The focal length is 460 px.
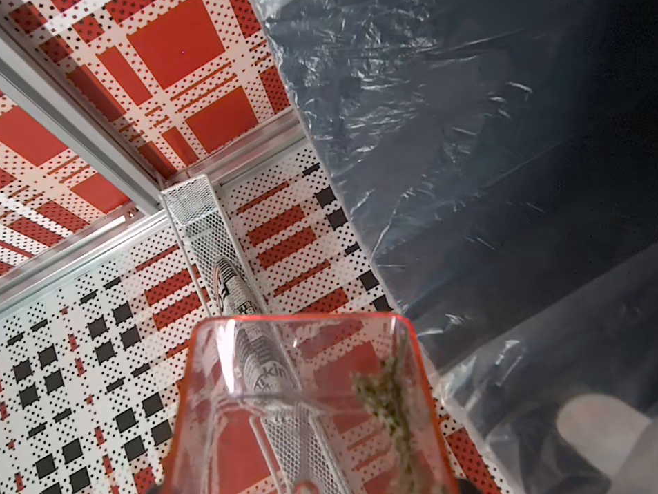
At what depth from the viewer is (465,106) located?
243 mm

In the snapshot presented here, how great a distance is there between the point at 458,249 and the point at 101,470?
476mm

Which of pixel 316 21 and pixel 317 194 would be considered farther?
pixel 317 194

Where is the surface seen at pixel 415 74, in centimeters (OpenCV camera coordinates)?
(4.3, -8.1, 24.0)

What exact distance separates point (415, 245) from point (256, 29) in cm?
32.1

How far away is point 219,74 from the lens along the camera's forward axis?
18.95 inches

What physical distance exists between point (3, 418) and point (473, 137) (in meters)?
0.599

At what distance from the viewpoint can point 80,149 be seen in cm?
41.1

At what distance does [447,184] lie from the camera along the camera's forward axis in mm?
247

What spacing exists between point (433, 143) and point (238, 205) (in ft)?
1.197

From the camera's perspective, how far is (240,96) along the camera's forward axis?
52.1 cm

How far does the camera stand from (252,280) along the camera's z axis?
524mm

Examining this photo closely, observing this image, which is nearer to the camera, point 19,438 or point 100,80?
point 100,80

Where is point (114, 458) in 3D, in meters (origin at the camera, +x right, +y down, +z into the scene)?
(-0.243, 0.222, 0.506)

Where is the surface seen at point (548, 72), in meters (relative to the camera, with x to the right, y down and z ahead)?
(0.108, -0.080, 0.238)

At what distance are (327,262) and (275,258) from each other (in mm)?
62

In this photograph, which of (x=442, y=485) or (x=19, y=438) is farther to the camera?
(x=19, y=438)

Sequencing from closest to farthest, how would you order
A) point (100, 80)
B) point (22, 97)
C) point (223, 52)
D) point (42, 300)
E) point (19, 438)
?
1. point (22, 97)
2. point (100, 80)
3. point (223, 52)
4. point (19, 438)
5. point (42, 300)

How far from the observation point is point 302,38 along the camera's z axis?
226 millimetres

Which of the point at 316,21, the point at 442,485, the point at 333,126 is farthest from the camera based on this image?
the point at 333,126

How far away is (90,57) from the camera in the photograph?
389mm

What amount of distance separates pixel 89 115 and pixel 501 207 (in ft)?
1.180

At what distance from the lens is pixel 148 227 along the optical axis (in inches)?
22.12
